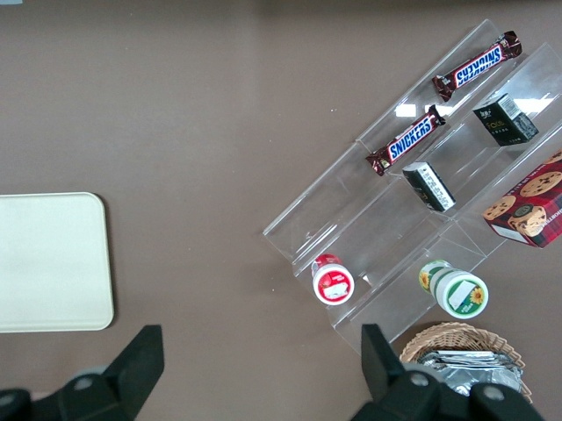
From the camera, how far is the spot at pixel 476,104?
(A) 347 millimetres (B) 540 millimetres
(B) 540 millimetres
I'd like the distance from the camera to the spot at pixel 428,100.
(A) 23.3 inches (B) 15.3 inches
(A) 23.3 inches
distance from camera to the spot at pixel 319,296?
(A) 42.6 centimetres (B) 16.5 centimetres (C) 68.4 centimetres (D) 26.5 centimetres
(A) 42.6 centimetres
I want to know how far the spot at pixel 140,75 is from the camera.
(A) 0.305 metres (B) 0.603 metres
(B) 0.603 metres
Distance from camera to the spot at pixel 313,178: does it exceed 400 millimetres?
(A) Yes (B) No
(A) Yes
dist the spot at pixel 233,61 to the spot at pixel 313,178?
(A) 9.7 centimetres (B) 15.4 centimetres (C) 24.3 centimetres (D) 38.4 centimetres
(C) 24.3 centimetres
